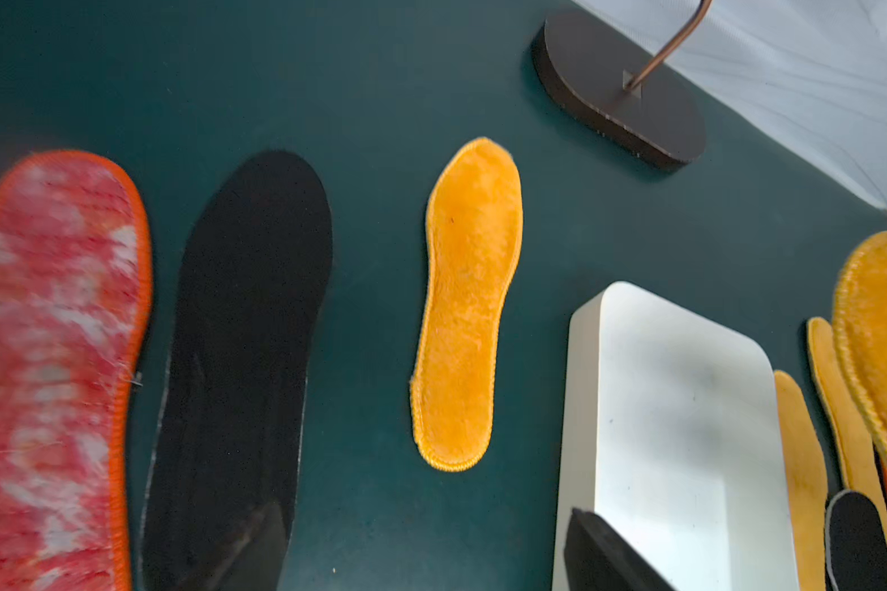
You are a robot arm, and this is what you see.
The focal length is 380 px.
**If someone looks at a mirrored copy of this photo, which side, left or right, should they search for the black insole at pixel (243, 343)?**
right

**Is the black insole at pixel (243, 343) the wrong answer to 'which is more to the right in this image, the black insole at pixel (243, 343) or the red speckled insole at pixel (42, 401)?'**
no

